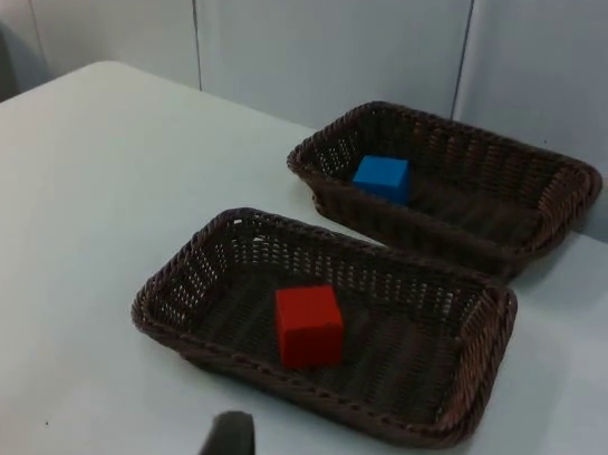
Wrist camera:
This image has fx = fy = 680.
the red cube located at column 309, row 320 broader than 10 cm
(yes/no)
no

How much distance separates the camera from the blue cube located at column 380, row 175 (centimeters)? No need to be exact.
72

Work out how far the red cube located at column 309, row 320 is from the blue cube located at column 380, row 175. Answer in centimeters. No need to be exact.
23

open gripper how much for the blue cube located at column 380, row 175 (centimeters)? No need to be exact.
6

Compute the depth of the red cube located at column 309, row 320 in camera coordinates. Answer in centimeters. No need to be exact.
55

